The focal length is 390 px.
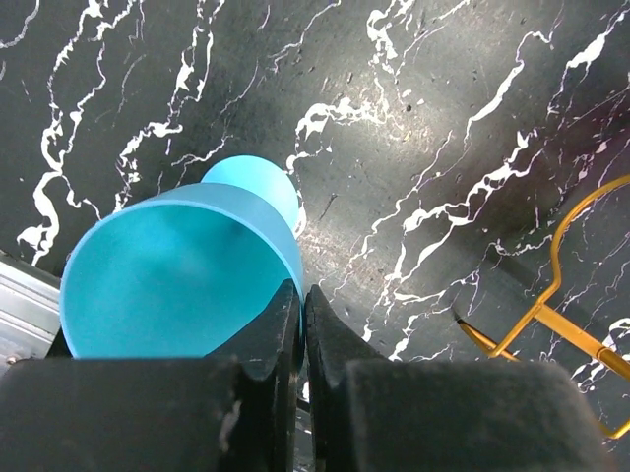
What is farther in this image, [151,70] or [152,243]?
[151,70]

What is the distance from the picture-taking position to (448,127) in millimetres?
272

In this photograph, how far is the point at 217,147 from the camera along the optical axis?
0.270 m

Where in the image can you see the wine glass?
(182, 261)

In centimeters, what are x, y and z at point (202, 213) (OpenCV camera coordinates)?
(-4.9, -1.2, 17.9)

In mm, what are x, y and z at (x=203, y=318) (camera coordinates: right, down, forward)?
(-47, 36, 174)

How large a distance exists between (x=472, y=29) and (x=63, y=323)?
0.927 ft

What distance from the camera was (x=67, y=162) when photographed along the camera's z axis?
0.269m

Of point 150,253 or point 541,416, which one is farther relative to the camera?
point 150,253

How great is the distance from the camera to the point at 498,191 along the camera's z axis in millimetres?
288

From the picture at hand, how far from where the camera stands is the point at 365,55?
0.255 m

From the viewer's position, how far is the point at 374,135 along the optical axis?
0.891 ft

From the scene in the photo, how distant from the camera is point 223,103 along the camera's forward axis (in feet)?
0.855

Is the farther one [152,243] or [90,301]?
[152,243]

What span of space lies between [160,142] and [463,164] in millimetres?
217

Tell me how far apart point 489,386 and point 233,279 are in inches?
6.36

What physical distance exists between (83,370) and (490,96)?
297 mm

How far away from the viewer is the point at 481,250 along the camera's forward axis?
0.995 ft
